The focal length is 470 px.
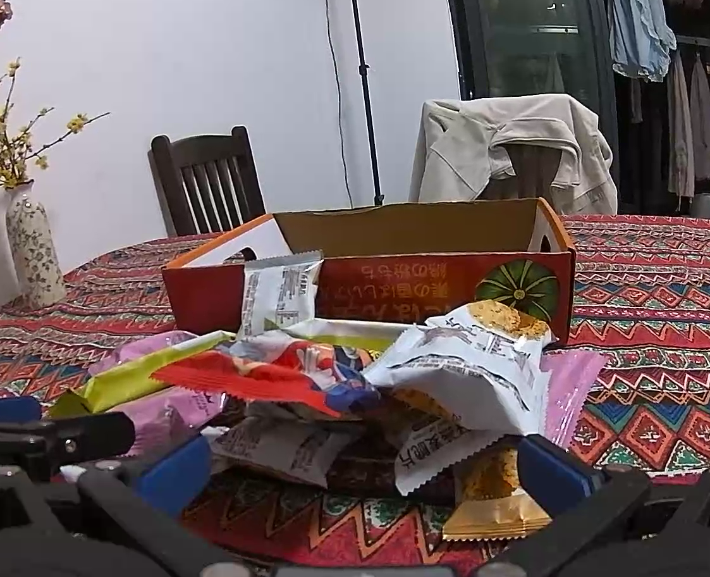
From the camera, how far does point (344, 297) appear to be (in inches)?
13.40

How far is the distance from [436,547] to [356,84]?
1924 millimetres

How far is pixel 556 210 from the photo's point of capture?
3.833 ft

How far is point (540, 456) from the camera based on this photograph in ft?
0.348

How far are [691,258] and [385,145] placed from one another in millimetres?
1596

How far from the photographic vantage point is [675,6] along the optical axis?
1.899 metres

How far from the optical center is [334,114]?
73.39 inches

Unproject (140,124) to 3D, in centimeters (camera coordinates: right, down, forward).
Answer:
(-49.5, -38.5, 96.1)

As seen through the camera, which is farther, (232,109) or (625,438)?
(232,109)

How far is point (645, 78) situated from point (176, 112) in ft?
7.897

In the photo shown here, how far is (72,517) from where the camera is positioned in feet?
0.231

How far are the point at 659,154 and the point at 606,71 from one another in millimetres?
1456

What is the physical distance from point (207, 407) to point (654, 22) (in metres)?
2.799

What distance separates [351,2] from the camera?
172.6 cm

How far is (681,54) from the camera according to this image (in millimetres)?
2275

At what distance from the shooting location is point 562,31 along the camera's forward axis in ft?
5.726

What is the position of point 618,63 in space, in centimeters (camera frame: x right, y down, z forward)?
(144.1, -128.8, 210.3)

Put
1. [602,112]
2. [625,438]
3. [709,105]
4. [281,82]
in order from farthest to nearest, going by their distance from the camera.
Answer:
[709,105] → [602,112] → [281,82] → [625,438]

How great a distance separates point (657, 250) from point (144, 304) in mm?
639

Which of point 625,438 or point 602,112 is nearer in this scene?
point 625,438

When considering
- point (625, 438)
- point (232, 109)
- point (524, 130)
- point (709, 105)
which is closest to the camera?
point (625, 438)

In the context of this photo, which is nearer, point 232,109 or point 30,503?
point 30,503

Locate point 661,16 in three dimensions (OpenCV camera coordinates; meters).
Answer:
(1.635, -1.533, 1.833)
